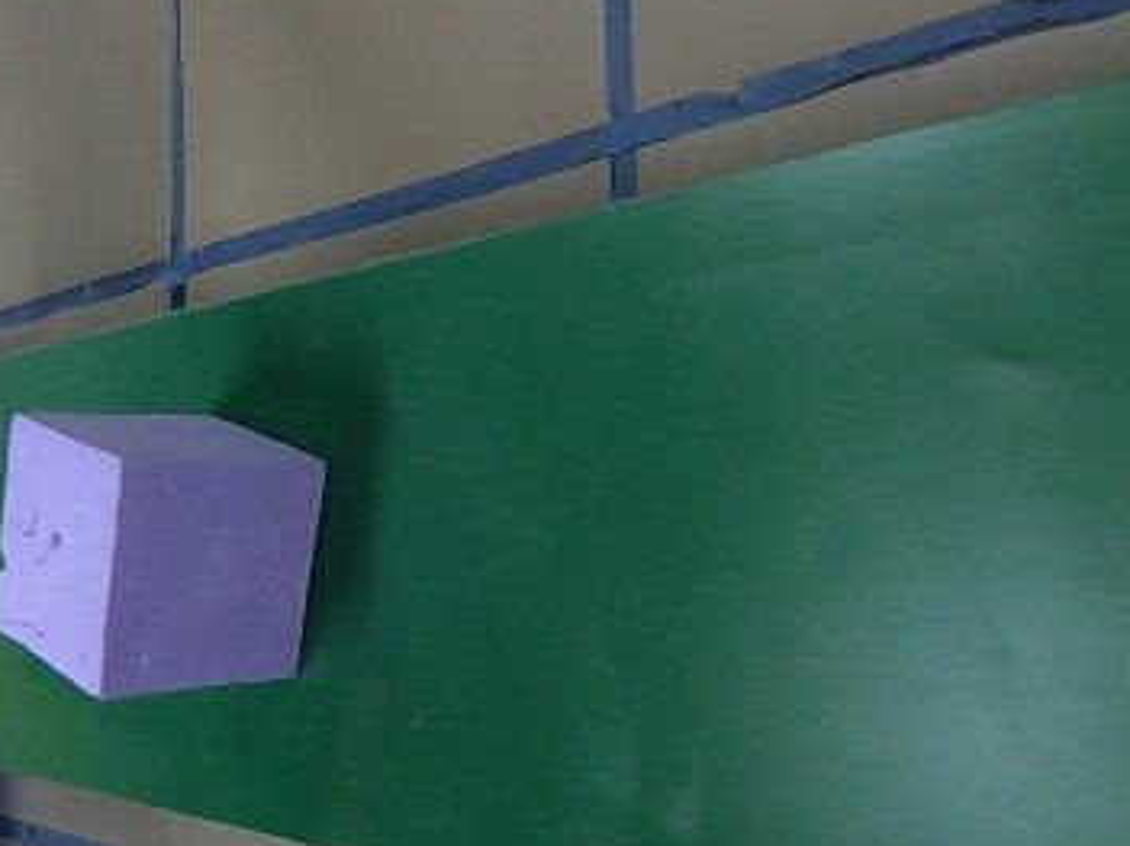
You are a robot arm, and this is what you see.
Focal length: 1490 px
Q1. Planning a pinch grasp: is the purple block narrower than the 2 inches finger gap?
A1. no

